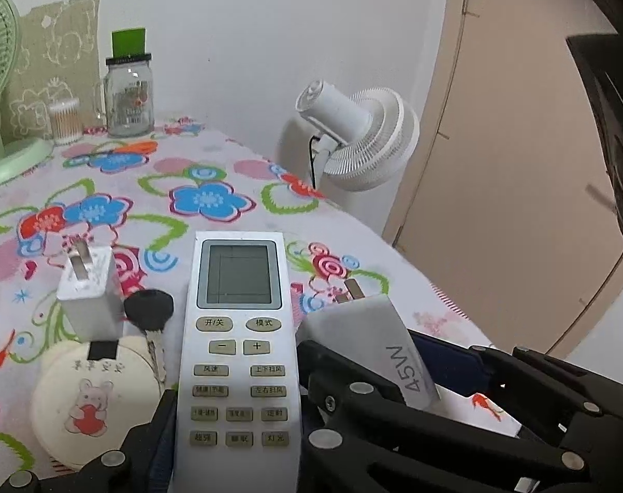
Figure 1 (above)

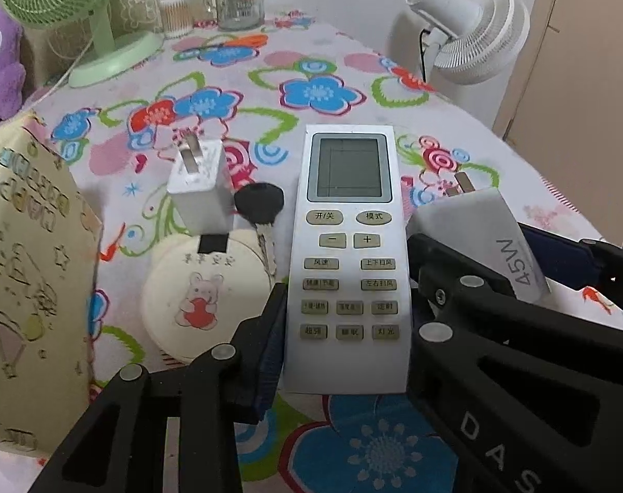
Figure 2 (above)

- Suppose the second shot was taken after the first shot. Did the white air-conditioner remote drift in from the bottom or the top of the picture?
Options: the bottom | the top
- the bottom
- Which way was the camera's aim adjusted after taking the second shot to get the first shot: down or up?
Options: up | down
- up
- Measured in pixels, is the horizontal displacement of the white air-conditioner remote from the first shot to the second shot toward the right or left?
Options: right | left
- right
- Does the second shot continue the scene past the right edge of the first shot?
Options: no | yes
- no
